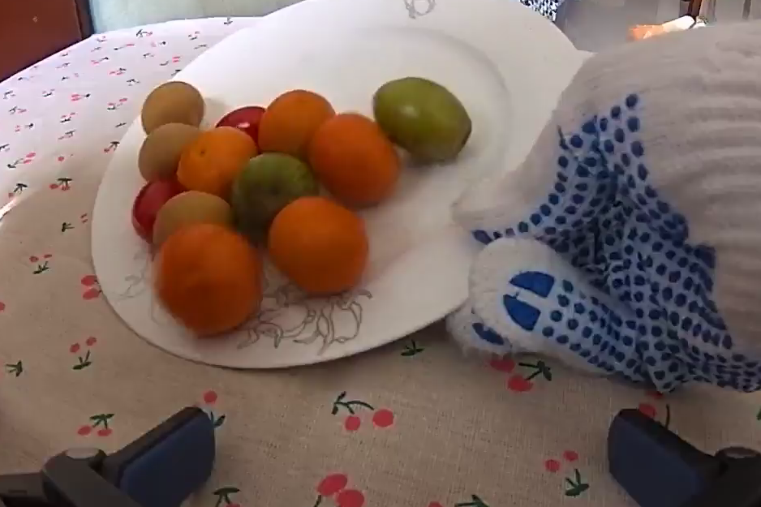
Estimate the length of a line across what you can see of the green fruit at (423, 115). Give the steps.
Physical span ~ 2.5 cm
Endpoints: (398, 145), (446, 89)
Span in the image = sqrt((446 - 398)**2 + (145 - 89)**2) = 74 px
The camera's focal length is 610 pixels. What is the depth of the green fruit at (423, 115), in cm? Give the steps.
Depth = focal length * physical span / span in the image = 610 * 2.5 / 74 = 20.6 cm
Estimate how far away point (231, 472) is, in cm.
14.6
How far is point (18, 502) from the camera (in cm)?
7.1
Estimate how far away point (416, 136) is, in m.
0.199
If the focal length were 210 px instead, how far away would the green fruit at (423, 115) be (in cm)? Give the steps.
Depth = focal length * physical span / span in the image = 210 * 2.5 / 74 = 7.1 cm
